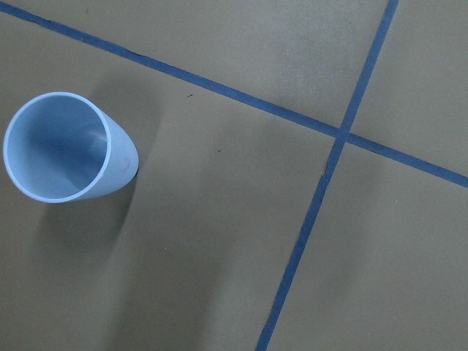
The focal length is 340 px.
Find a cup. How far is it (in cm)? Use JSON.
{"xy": [67, 153], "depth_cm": 30.6}
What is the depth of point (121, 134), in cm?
27.1
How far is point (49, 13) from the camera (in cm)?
35.7
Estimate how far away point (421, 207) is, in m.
0.332
